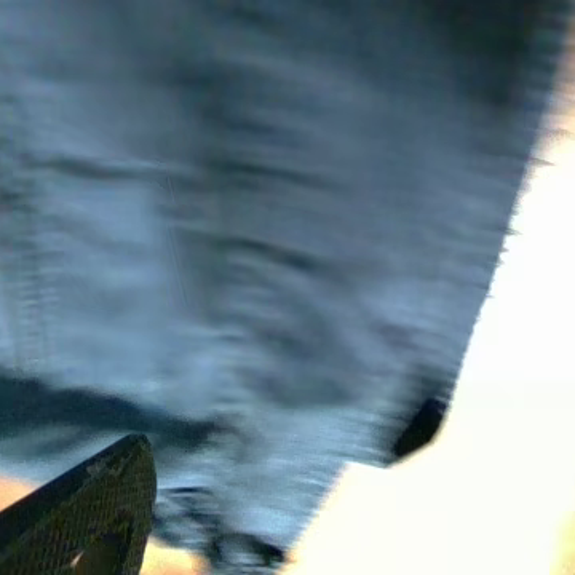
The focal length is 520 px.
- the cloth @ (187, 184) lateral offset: 0.04 meters to the left
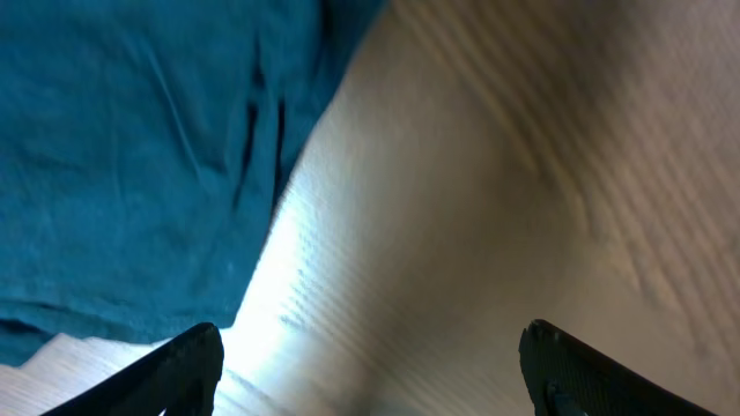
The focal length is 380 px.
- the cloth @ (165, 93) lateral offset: 0.11 meters to the left
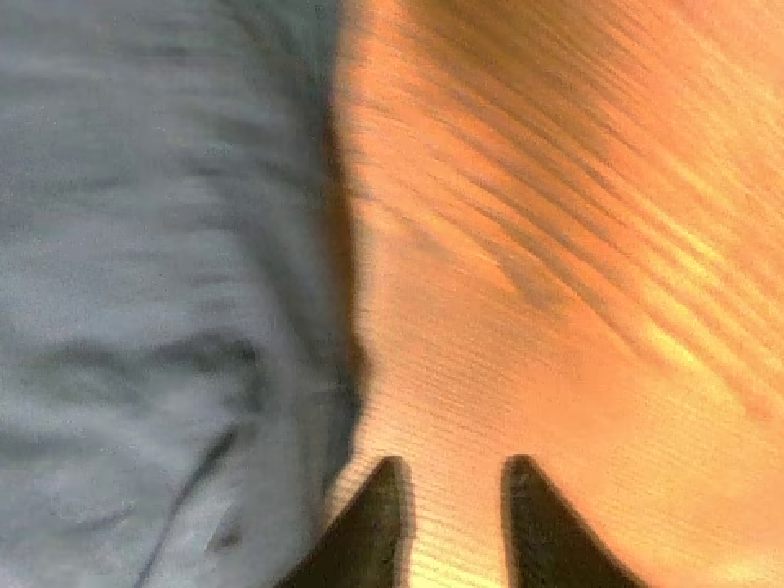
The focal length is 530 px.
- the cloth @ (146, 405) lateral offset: 0.14 meters to the left
